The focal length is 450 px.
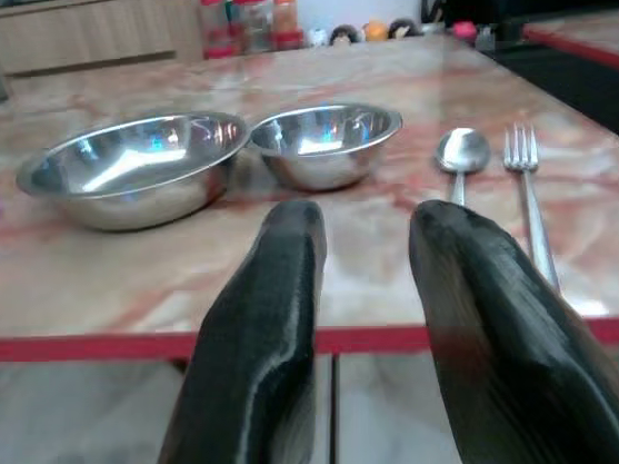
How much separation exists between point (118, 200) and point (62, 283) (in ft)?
0.202

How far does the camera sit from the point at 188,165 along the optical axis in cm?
39.7

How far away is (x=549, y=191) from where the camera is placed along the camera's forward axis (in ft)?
1.013

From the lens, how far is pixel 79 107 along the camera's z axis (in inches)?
27.61

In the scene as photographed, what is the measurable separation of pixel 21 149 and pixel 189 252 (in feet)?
1.295

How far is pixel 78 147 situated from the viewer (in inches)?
14.72

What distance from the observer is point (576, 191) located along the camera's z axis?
12.00 inches

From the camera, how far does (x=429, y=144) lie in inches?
15.95

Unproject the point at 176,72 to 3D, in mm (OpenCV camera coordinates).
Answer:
(-260, -310, 864)

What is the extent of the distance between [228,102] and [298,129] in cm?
27.9

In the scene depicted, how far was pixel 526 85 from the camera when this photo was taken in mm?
547

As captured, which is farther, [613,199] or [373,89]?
[373,89]

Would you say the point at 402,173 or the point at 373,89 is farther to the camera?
the point at 373,89

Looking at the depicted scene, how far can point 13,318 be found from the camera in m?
0.249

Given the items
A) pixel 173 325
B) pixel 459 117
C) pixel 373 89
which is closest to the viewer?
pixel 173 325

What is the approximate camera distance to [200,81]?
76.6cm

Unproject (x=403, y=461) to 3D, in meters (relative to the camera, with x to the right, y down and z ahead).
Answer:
(0.186, 0.451, 0.890)

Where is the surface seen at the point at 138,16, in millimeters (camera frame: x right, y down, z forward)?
(-471, -593, 1214)

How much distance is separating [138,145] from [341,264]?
23.9 cm

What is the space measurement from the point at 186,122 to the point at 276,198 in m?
0.126

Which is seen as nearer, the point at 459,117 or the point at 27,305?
the point at 27,305

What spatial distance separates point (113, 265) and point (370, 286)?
0.546 ft

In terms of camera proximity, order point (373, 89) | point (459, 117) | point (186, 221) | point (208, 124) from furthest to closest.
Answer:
1. point (373, 89)
2. point (459, 117)
3. point (208, 124)
4. point (186, 221)
